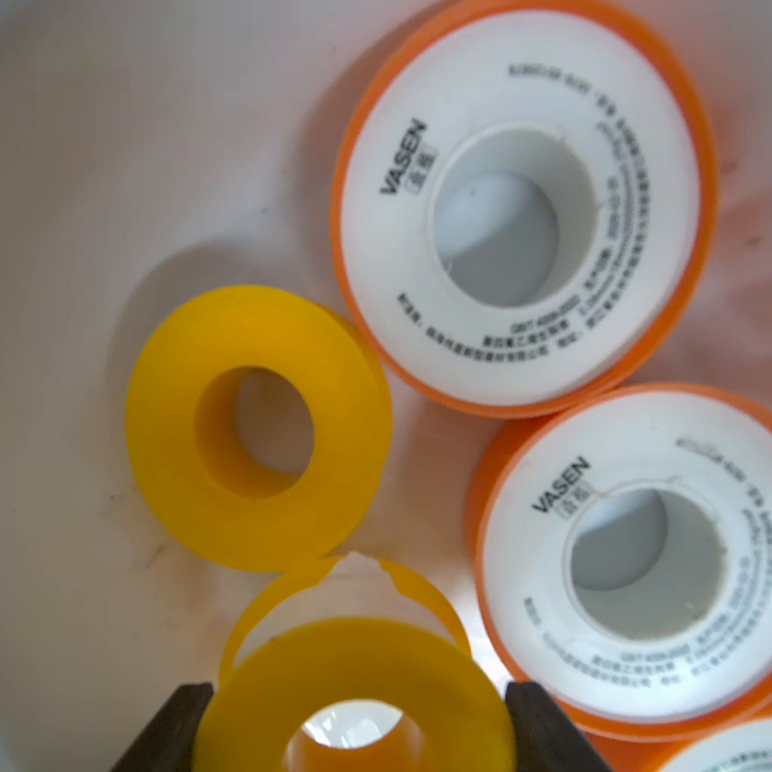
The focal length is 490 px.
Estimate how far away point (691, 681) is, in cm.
10.4
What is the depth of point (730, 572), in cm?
10.0
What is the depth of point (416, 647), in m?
0.081
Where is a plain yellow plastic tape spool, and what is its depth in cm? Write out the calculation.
Pixel: (253, 517)
Opposite edges: (222, 563), (289, 294)
Size in the image = sqrt((289 - 222)**2 + (563 - 294)**2) = 277 px
Physical size ~ 5.7 cm
Depth = focal length * physical size / size in the image = 490 * 5.7 / 277 = 10.1 cm
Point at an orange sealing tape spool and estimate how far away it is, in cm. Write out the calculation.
Pixel: (546, 91)
Opposite edges: (332, 208), (715, 208)
Size in the image = 715 - 332 = 383 px
Physical size ~ 7.3 cm
Depth = focal length * physical size / size in the image = 490 * 7.3 / 383 = 9.3 cm
